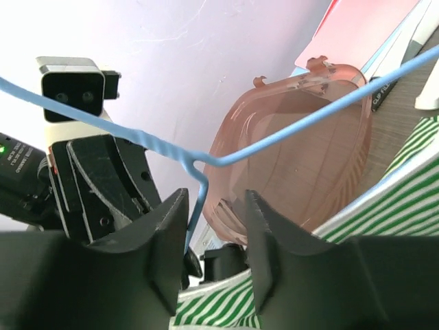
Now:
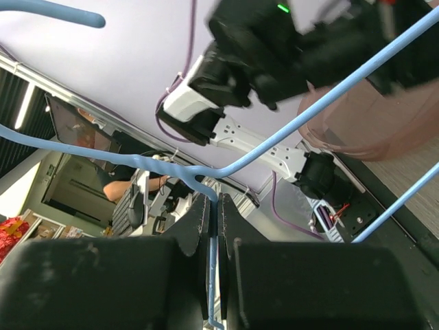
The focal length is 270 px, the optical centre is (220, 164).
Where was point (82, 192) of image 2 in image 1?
out of view
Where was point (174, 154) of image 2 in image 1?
hidden
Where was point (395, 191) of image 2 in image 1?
hidden
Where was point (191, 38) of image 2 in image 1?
hidden
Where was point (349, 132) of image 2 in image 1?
hidden
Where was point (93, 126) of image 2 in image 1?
out of view
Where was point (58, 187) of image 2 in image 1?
out of view
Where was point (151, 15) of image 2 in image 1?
out of view
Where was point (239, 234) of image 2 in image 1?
on the gripper
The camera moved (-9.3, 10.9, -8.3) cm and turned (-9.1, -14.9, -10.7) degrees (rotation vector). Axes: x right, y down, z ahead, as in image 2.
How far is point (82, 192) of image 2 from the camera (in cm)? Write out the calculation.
Same point in image 1: out of view, so can't triangulate
Estimated depth ~ 454.4 cm
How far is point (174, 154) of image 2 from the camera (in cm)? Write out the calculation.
Same point in image 1: hidden, so can't triangulate
Estimated depth ~ 85.0 cm
